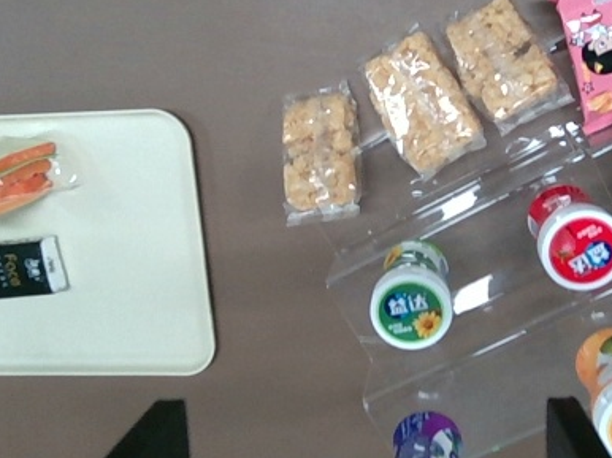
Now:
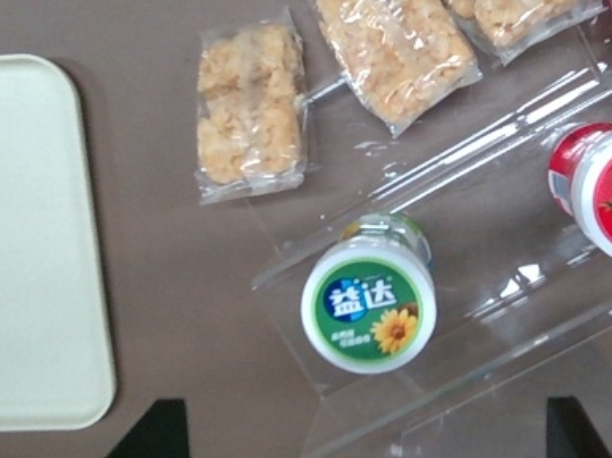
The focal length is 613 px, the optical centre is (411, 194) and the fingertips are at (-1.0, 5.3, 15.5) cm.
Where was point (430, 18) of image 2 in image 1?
[450, 100]
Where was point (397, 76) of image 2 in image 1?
[426, 139]
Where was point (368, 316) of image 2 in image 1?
[411, 315]
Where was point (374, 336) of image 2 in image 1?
[414, 327]
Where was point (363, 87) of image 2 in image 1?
[402, 145]
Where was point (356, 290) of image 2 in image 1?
[404, 300]
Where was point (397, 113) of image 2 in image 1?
[425, 165]
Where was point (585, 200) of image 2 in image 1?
[544, 249]
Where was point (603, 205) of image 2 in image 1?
[554, 253]
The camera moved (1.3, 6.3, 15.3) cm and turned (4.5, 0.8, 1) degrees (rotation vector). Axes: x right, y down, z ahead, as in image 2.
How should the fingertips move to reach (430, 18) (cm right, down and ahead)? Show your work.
In image 1: (450, 100)
Lens distortion: small
With the camera's turn undone = (450, 100) rotated by (-4.5, -0.8, -1) degrees = (440, 148)
Disparity in y = 148 - 18 = 130 px
Pixels from centre = 148 - 194 = -46 px
Depth = (focal length × move down - pixels from centre × move ahead) / disparity = (613 × 6.3 - (-46) × 15.3) / 130 = (3861.9 - (-703.8)) / 130 = 4565.7 / 130 = 35.1 cm
Right of the camera = (x - centre x) × depth / focal length = (430 - 411) × 35.1 / 613 = 1.1 cm
Down from the camera = (y - centre y) × depth / focal length = (18 - 194) × 35.1 / 613 = -10.1 cm
Offset = (right, down, depth) - fingertips = (1.1, -10.1, 35.1) - (-1.0, 5.3, 15.5) = (2.1, -15.4, 19.6) cm
Between the fingers? no
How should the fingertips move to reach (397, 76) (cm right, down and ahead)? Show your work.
In image 1: (426, 139)
Lens distortion: small
With the camera's turn undone = (426, 139) rotated by (-4.5, -0.8, -1) degrees = (417, 187)
Disparity in y = 187 - 76 = 111 px
Pixels from centre = 187 - 194 = -7 px
Depth = (focal length × move down - pixels from centre × move ahead) / disparity = (613 × 6.3 - (-7) × 15.3) / 111 = (3861.9 - (-107.1)) / 111 = 3969 / 111 = 35.8 cm
Right of the camera = (x - centre x) × depth / focal length = (397 - 411) × 35.8 / 613 = -0.8 cm
Down from the camera = (y - centre y) × depth / focal length = (76 - 194) × 35.8 / 613 = -6.9 cm
Offset = (right, down, depth) - fingertips = (-0.8, -6.9, 35.8) - (-1.0, 5.3, 15.5) = (0.2, -12.2, 20.3) cm
Between the fingers? no
